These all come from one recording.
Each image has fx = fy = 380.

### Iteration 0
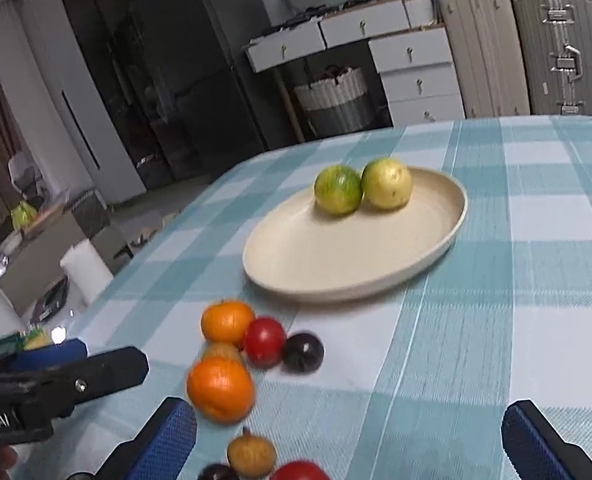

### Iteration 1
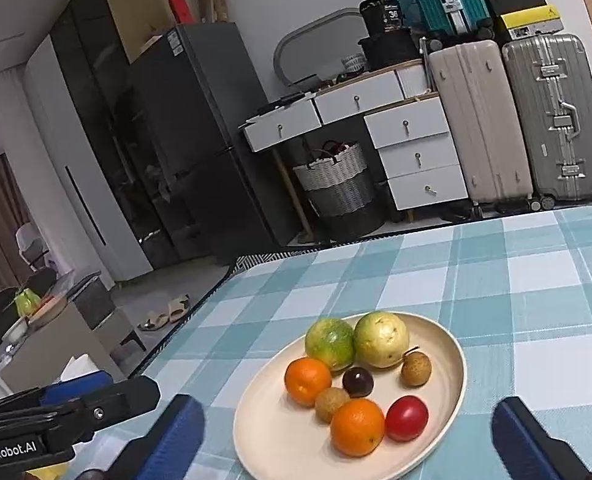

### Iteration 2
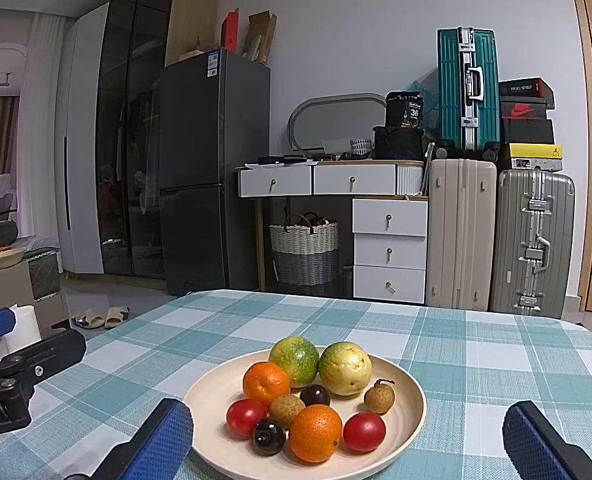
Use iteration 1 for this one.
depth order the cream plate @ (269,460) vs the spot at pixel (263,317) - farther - The spot at pixel (263,317).
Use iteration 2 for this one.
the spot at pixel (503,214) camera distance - 1.354 meters.
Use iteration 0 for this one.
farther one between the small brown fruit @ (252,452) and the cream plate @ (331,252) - The cream plate.
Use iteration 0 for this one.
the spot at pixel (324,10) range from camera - 1.568 meters.
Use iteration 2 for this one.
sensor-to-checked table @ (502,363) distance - 0.324 meters.
